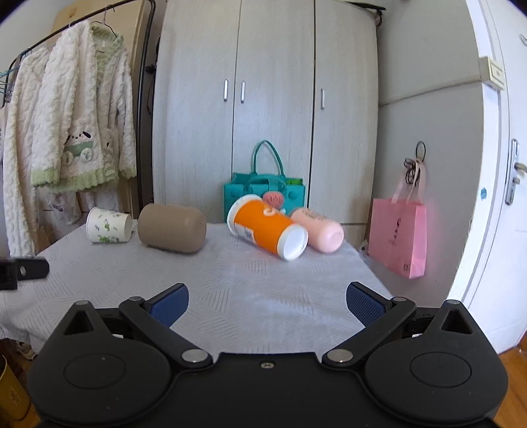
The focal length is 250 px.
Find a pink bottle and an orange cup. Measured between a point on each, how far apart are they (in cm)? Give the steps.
Pink bottle: pixel (326, 233), depth ≈ 41.1 cm
Orange cup: pixel (251, 219), depth ≈ 41.7 cm
Gap in the image plane ≈ 13.1 cm
Depth gap = 41.7 − 41.1 = 0.6 cm
Distance = √(gap in the image plane² + depth gap²) = √(13.1² + 0.6²) = 13.1 cm
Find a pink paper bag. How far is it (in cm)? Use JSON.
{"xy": [398, 230], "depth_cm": 84.4}
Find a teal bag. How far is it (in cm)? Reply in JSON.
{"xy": [253, 183], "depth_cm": 89.9}
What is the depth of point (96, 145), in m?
0.633
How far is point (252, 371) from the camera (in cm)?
5.1
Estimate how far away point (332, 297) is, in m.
0.300
